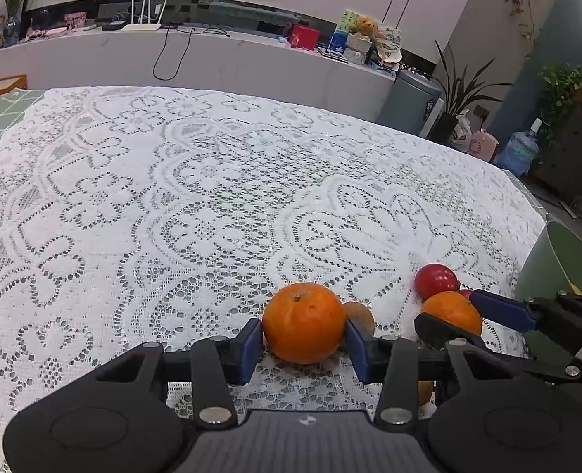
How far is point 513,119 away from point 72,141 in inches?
113.84

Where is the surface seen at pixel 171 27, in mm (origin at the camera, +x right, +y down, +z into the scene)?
(-622, -1069, 1223)

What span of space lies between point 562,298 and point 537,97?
284.8 centimetres

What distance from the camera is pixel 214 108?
1.214ft

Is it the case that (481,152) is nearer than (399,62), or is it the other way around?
(399,62)

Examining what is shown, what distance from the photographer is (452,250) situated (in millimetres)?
287

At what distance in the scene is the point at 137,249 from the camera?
0.188 m

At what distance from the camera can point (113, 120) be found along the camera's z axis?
0.298 metres

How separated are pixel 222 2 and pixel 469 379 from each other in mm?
1906

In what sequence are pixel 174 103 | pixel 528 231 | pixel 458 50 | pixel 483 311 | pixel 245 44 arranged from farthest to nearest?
pixel 458 50 → pixel 245 44 → pixel 528 231 → pixel 174 103 → pixel 483 311

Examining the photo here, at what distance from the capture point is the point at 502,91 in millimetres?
1818

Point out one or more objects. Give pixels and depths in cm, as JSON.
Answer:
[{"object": "orange", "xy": [302, 321], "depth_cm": 13.7}, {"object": "kiwi", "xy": [426, 392], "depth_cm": 14.2}]

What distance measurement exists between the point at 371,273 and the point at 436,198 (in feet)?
0.639

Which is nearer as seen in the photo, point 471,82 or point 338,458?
point 338,458

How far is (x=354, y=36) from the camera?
1473 millimetres

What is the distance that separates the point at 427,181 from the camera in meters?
0.386

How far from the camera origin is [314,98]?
1575 mm

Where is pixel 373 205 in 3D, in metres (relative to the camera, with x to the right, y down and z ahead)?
(0.081, -0.031, 0.297)
